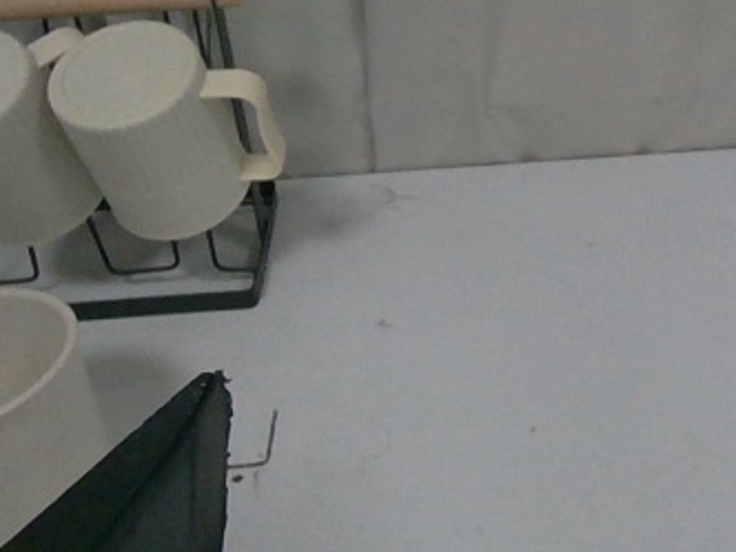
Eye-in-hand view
Prompt: Teleop check — nudging the hand 140 millimetres forward, would it still be short of the cup at pixel (134, 96)?
[A] No
[B] Yes
Response: B

Prompt: Tell me which way, left or right, the TCP should go for the cup at pixel (134, 96).
[A] left
[B] right
Response: A

